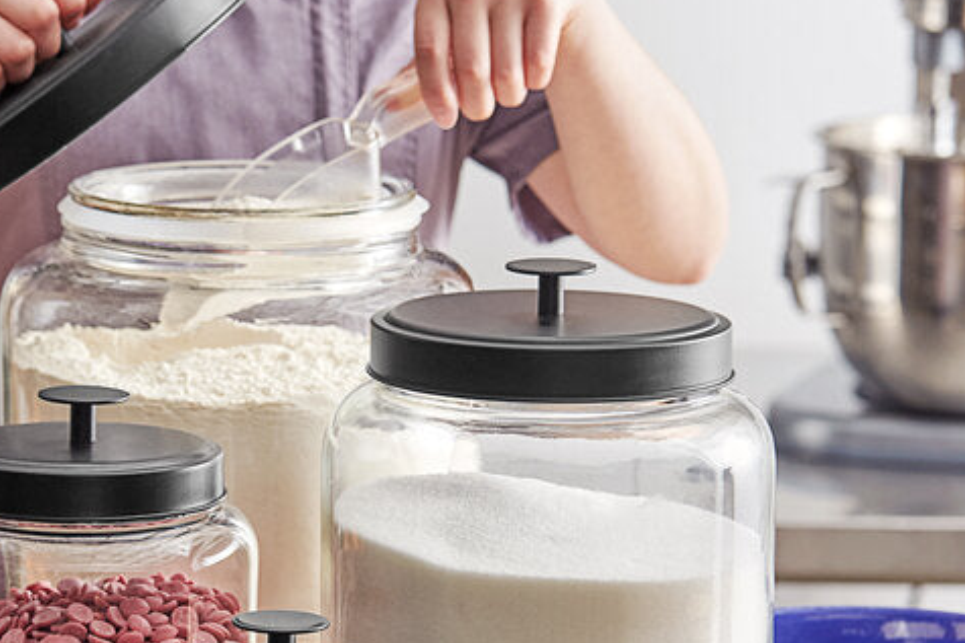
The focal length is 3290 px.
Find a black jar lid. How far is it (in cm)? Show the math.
Location: (550, 343)
Opposite edges: (372, 339), (728, 347)
Size in the image = sqrt((728 - 372)^2 + (347 - 339)^2) = 356 px
Physical size: about 15.8 cm
Depth = focal length * physical size / size in the image = 3290 * 15.8 / 356 = 146.0 cm
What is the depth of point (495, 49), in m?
1.746
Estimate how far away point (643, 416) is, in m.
1.476
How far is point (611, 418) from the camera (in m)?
1.469
